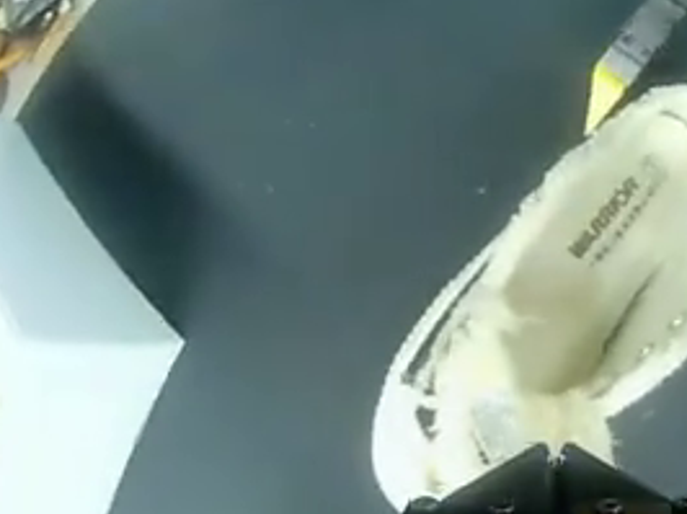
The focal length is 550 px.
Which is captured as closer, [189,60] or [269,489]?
[269,489]

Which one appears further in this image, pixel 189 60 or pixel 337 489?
pixel 189 60

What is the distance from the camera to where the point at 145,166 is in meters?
0.431

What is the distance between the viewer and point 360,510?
306 millimetres

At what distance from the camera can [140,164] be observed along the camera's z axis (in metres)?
0.433

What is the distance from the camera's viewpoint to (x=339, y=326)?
0.343 m

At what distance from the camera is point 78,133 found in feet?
1.527

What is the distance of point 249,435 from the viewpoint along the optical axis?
1.120ft

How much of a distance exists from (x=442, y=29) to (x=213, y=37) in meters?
0.207

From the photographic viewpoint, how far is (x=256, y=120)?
0.411 metres

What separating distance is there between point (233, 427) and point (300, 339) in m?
0.076

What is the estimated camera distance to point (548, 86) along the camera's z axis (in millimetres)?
345

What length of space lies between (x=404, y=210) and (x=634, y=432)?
7.78 inches

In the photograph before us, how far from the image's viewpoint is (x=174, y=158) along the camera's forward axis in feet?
1.389

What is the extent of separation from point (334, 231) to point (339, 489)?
0.163m

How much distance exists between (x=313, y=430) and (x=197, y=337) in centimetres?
10.6

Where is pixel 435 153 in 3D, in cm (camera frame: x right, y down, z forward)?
(6.0, -6.9, 35.6)

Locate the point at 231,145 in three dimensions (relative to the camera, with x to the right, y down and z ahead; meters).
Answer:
(-0.090, -0.082, 0.411)

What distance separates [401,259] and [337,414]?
10.4 cm

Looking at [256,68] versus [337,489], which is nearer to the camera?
[337,489]

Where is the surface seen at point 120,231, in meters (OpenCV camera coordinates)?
(-0.187, -0.018, 0.423)
